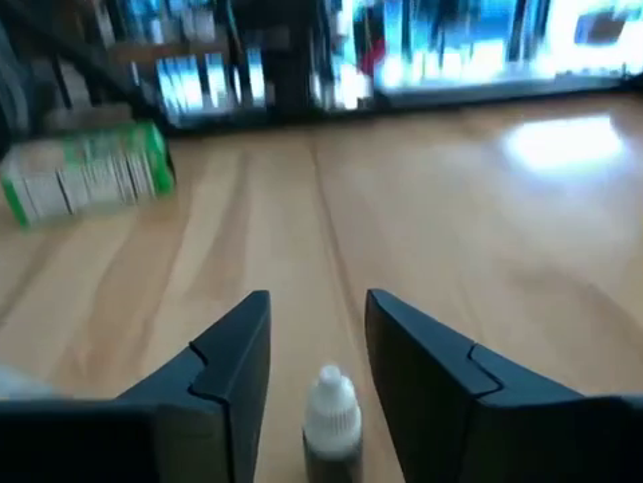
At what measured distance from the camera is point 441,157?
1.247 ft

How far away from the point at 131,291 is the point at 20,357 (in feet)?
0.206

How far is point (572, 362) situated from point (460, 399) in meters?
0.148

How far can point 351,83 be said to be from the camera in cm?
51.5

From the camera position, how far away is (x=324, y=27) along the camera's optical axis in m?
0.444

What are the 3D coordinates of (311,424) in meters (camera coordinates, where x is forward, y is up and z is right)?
(0.126, -0.053, -0.003)

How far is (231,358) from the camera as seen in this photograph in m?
0.069

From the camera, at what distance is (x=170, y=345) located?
20.3 cm

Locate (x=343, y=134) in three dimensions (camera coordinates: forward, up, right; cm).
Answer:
(45.3, 11.0, 2.2)

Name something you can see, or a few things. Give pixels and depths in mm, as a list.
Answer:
- small vial [330, 416]: 123 mm

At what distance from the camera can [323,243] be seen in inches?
10.78

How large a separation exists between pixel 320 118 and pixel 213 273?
0.285 m

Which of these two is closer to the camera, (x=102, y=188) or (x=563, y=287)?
(x=563, y=287)

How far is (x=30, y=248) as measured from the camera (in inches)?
11.34

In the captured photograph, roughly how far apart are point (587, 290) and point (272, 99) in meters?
0.364

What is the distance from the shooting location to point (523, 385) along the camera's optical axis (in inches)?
2.52

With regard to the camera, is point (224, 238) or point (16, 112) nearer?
point (224, 238)

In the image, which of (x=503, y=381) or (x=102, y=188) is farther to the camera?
(x=102, y=188)
